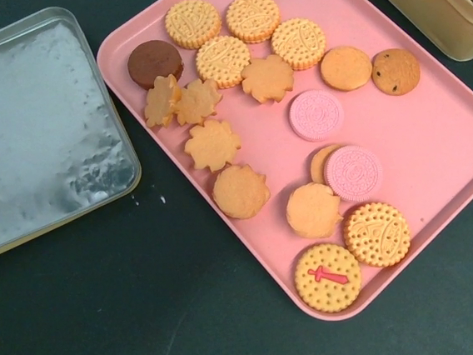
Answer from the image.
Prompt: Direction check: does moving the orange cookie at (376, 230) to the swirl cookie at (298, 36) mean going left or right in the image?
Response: left

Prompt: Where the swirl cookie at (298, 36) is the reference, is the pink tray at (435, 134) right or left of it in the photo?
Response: right

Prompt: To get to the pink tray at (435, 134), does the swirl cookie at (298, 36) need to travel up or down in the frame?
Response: down

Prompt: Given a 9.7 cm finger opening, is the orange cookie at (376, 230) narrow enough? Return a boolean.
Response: true

